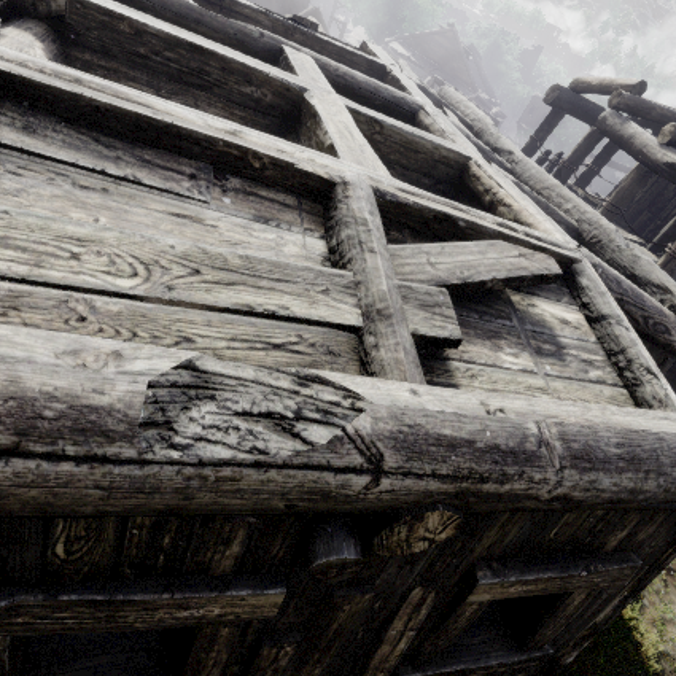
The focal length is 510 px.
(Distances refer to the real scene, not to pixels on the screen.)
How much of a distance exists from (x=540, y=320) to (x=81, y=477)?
3.14m

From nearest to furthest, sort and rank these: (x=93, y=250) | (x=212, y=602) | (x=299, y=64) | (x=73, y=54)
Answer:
1. (x=212, y=602)
2. (x=93, y=250)
3. (x=73, y=54)
4. (x=299, y=64)

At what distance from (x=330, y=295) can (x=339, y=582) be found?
1.46m

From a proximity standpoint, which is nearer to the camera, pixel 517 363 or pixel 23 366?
pixel 23 366

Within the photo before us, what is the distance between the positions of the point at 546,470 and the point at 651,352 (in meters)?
4.31

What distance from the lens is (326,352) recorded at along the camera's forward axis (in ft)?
8.45

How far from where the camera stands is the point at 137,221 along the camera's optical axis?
277 cm

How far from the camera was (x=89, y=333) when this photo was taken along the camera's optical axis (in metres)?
2.23

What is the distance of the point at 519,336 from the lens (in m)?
3.45

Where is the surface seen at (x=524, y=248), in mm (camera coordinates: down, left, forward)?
(-679, -1433, 3762)

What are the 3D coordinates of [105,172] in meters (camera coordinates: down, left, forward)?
(-0.86, 1.19, 2.87)

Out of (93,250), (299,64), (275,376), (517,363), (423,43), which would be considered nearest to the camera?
(275,376)

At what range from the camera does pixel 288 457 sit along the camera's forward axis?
71.1 inches

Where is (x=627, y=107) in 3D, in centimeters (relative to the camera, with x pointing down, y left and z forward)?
(-552, -696, 1157)

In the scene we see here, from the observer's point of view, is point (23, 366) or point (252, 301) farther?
point (252, 301)

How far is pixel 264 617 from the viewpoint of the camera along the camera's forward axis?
2.34 metres

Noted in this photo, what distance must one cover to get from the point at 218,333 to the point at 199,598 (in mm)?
1126

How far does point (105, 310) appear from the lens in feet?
7.57

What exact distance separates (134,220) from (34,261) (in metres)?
0.56

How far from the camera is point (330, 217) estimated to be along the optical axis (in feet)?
11.0

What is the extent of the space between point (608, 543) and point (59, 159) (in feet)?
12.3

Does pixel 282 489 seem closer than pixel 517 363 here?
Yes

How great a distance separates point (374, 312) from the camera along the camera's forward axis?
2.75 metres
